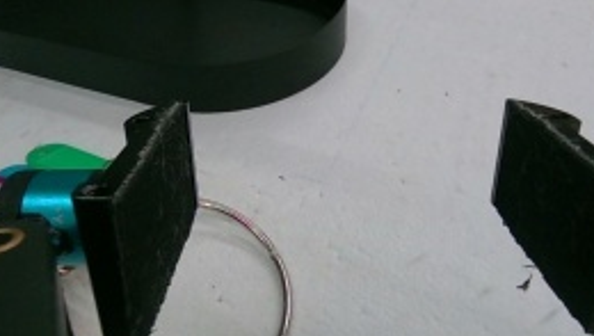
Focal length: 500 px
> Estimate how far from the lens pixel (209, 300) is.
Approx. 7.3 inches.
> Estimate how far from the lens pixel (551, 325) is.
Approx. 6.7 inches.
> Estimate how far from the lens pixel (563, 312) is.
Approx. 6.8 inches.
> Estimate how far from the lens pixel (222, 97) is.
Approx. 10.3 inches.
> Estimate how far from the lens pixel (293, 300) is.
Approx. 7.2 inches.
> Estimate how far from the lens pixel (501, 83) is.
Approx. 10.8 inches.
